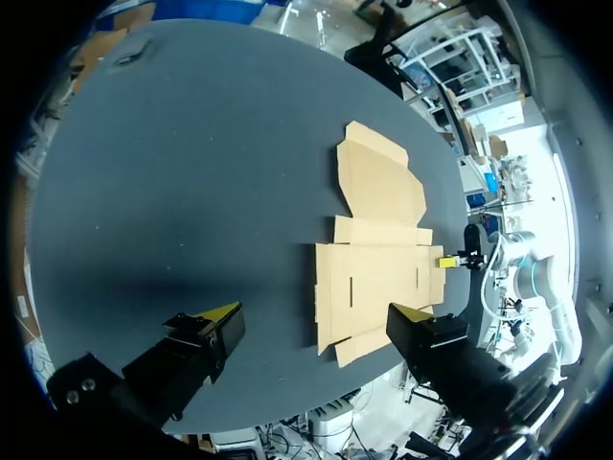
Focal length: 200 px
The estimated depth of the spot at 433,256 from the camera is 40.9 cm.
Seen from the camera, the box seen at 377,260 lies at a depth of 32.1 cm.
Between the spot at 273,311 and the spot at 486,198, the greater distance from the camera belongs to the spot at 486,198.
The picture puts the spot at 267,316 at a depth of 21.4 cm.
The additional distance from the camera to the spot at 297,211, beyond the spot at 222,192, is 4.8 cm.
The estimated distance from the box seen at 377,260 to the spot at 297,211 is 16.0 cm.
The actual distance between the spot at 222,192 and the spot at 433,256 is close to 43.8 cm.
